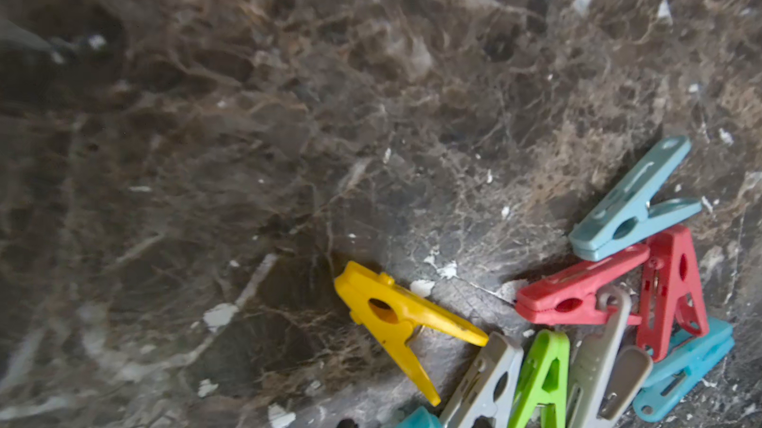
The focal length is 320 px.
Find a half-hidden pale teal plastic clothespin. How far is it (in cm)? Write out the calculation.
Pixel: (696, 353)
Opposite edges: (634, 410), (723, 321)
Size in pixels = √((723 − 634)² + (410 − 321)²) = 126 px
True size ≈ 5.7 cm
Depth = focal length × true size ÷ size in pixels = 320 × 5.7 ÷ 126 = 14.5 cm
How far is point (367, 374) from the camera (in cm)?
11.5
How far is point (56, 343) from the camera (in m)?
0.086
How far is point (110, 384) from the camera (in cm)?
9.2
